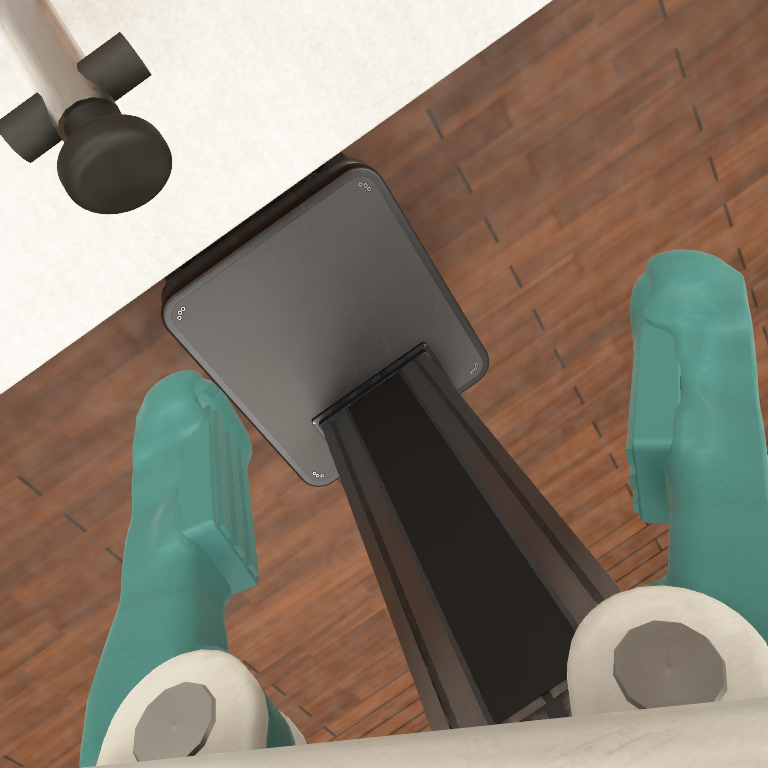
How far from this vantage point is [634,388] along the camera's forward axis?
0.09m

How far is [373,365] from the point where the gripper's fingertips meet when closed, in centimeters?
101.2

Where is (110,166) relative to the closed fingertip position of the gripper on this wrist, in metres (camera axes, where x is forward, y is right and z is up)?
(0.088, -0.093, 0.065)

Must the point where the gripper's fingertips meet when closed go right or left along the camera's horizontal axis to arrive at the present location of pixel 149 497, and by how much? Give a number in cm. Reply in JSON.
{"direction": "left", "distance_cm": 4.4}

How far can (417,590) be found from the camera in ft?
2.45

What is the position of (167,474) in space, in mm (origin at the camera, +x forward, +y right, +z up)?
(107, -35, -14)

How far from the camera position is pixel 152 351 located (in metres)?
1.28

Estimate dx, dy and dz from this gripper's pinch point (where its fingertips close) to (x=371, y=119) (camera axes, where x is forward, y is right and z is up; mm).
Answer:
(360, -16, 187)

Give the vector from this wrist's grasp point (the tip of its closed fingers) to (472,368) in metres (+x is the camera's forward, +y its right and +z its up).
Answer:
(1.064, 0.150, 0.023)

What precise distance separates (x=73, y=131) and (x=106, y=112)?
12 mm

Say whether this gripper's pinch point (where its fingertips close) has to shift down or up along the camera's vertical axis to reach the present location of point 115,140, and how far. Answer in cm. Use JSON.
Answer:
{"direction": "up", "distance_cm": 7.0}

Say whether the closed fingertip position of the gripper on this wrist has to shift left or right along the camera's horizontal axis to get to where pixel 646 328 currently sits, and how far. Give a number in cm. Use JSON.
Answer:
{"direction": "right", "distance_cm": 3.2}

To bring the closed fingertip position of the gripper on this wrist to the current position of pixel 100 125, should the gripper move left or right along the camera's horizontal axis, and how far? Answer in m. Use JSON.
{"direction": "left", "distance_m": 0.094}

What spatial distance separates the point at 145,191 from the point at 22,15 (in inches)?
2.85

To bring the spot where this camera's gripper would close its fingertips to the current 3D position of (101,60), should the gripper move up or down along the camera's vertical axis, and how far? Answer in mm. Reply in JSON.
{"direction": "up", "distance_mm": 103}

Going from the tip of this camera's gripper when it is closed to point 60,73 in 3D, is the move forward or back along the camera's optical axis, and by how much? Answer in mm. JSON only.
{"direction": "forward", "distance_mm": 96}

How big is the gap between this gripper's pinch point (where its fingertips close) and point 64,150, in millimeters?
150

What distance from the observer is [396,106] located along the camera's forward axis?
0.48m

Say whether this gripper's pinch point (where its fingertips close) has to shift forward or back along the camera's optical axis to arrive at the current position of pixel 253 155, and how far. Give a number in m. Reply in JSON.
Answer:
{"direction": "forward", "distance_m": 0.350}
